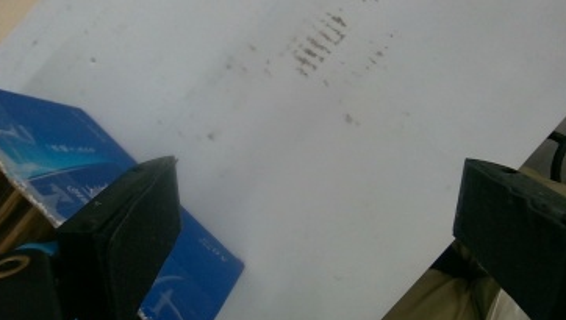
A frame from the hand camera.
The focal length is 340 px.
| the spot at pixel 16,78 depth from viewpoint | 368 mm |
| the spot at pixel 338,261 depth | 352 mm |
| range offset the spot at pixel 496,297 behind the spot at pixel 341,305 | 93 mm |
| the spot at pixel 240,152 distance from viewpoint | 357 mm |
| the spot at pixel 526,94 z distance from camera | 344 mm |
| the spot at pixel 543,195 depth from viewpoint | 72 mm |
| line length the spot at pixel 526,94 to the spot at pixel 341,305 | 288 mm |
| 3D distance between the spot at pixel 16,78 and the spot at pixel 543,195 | 468 mm |
